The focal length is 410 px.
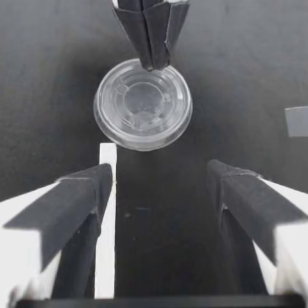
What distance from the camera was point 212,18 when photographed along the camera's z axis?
0.793ft

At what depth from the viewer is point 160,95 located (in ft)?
0.71

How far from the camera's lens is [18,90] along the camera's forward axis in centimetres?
22.6

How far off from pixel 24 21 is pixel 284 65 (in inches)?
6.01

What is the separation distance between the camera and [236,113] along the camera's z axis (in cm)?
22.0

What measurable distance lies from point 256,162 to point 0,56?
0.506ft

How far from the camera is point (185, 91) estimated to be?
0.21 m

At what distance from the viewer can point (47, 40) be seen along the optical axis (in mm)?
237

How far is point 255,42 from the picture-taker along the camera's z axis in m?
0.24

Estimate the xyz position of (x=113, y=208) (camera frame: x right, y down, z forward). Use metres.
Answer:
(-0.020, 0.027, 0.202)

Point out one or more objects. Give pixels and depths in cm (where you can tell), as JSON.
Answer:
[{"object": "strip", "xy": [106, 212]}, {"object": "cup", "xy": [143, 103], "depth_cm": 21.6}]

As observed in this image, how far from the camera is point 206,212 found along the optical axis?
0.660 feet

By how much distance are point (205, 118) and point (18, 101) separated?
102mm

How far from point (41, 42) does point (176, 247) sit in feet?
0.46

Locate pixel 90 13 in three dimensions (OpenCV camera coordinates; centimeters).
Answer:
(-3.8, -8.3, 24.3)
